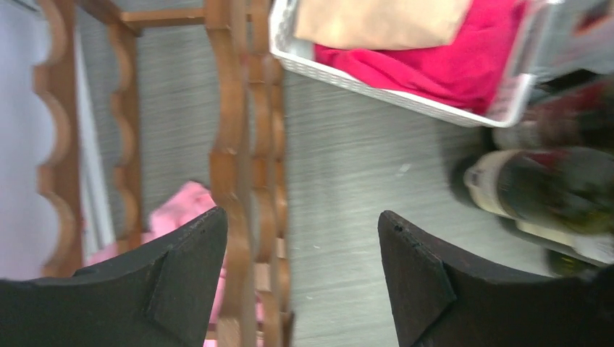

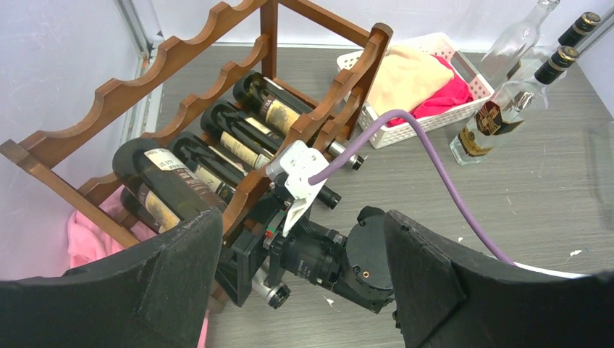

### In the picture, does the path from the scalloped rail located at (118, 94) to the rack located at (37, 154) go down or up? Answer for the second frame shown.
Down.

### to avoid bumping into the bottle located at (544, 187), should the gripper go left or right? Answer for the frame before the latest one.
Left.

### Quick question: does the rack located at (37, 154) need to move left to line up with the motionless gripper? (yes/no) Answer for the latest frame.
No.

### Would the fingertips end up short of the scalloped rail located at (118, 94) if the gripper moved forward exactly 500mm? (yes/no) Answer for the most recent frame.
No.

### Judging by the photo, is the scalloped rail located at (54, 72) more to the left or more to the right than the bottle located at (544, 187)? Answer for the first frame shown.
Left.

